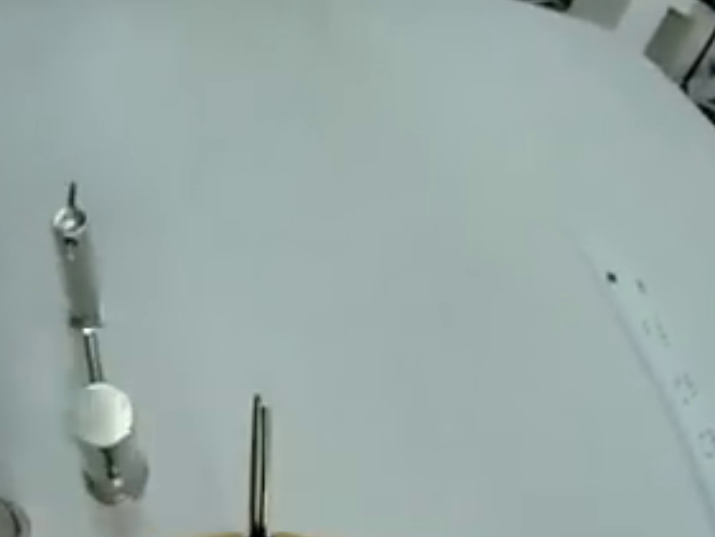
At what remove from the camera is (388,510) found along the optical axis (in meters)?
0.21

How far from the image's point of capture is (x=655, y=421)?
0.29 m

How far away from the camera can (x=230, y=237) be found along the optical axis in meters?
0.27

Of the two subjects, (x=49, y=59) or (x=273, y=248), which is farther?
(x=49, y=59)

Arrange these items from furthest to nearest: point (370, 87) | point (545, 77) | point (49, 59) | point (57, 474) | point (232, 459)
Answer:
point (545, 77) > point (370, 87) > point (49, 59) > point (232, 459) > point (57, 474)

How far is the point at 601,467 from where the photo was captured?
259 millimetres

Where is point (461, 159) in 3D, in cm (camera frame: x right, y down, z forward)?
(7.8, -7.9, 38.4)

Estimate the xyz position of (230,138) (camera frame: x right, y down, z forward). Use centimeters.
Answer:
(-7.6, -8.1, 32.0)

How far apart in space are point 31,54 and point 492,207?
349 millimetres

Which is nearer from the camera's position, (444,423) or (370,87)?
(444,423)

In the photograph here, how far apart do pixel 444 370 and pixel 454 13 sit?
48.5 cm

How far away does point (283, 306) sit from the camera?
0.836 feet

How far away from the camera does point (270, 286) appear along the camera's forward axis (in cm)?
26.0

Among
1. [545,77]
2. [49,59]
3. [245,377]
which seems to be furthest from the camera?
[545,77]

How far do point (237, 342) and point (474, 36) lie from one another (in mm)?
474

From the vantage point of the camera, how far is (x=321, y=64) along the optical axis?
1.345ft

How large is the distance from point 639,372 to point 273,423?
0.794 ft

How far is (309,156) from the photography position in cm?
33.1

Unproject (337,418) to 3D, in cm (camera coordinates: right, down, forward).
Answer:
(-0.7, 6.5, 22.8)

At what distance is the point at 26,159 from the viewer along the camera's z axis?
0.26m

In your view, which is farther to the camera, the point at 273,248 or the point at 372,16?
the point at 372,16

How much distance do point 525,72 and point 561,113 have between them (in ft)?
0.23

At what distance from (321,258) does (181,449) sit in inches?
4.92
